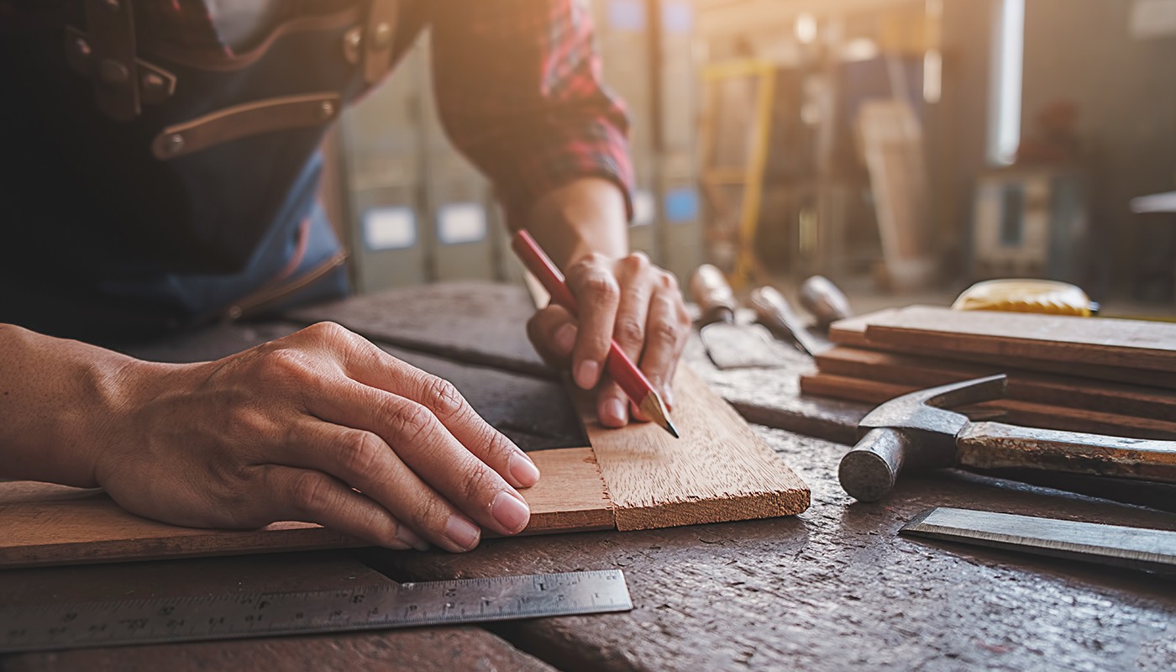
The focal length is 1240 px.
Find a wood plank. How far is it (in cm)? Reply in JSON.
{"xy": [693, 465], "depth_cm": 49.9}
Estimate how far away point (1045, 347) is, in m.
0.55
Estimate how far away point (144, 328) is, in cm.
78.0
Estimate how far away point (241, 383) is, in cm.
47.1
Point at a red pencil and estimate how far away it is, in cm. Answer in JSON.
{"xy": [614, 352], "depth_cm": 57.4}
